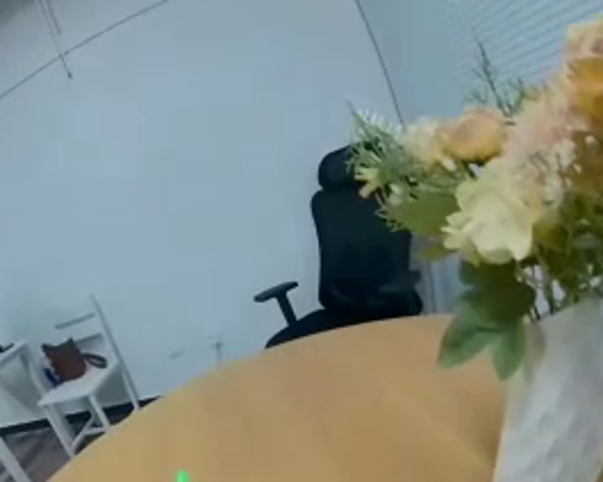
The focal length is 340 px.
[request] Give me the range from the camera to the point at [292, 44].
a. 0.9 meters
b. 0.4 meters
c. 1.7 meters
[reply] c. 1.7 meters
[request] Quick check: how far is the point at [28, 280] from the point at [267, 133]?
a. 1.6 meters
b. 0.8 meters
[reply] a. 1.6 meters
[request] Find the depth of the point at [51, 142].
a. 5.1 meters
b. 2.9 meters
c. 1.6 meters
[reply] c. 1.6 meters
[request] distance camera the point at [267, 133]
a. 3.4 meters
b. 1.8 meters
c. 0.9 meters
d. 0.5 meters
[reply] b. 1.8 meters
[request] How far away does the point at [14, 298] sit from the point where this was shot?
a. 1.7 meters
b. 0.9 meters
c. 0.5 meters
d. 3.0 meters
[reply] a. 1.7 meters
